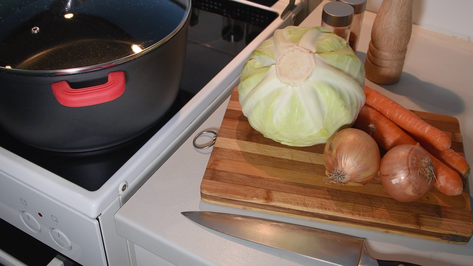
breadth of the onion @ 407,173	7 centimetres.
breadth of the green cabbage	16 centimetres.
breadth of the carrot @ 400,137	4 centimetres.
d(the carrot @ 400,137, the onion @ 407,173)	10 centimetres.
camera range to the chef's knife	75 centimetres.
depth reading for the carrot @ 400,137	82 centimetres.
